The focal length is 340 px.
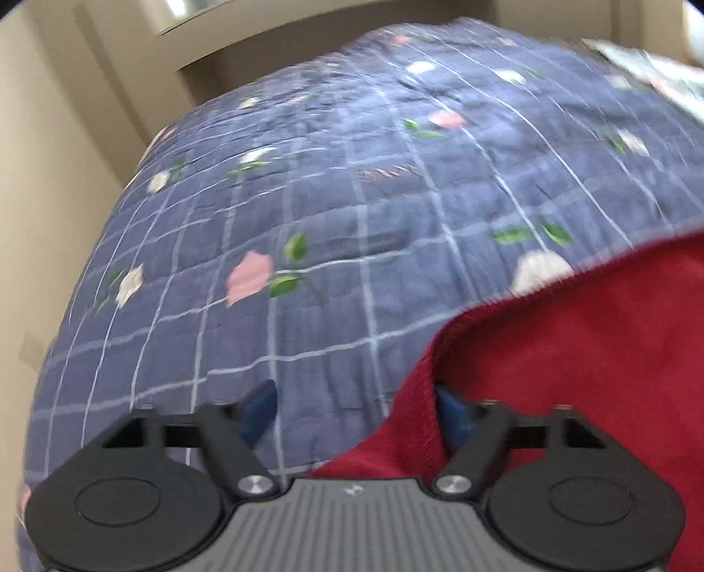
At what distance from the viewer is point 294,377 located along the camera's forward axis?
19.5cm

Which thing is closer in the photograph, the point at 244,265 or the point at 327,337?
the point at 327,337

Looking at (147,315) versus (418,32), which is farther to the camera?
(418,32)

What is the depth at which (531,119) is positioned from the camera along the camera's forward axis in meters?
0.31

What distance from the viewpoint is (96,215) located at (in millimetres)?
1137

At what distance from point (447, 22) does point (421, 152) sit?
53.23 inches

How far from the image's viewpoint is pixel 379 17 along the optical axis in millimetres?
1092

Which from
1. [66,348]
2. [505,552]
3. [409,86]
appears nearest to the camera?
[505,552]

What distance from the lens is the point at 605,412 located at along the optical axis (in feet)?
0.40

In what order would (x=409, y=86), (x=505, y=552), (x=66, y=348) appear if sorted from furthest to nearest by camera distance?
(x=409, y=86), (x=66, y=348), (x=505, y=552)

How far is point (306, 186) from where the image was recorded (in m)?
0.33

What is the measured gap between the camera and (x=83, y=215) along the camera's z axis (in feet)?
3.47

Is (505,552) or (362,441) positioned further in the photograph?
(362,441)

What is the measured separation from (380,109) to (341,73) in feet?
0.85

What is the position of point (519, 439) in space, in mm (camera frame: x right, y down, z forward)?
(51, 46, 85)

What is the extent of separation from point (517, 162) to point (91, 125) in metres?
1.69

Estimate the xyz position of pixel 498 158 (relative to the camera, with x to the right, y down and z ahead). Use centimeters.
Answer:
(14.2, -12.6, 29.1)

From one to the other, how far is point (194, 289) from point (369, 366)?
0.17 metres

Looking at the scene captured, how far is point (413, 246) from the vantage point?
0.24 metres

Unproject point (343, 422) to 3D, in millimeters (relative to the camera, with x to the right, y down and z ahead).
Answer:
(-5, 73, 172)

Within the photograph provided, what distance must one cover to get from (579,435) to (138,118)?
5.458 feet

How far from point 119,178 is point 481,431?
1.81 m

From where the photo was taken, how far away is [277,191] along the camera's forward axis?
0.34m
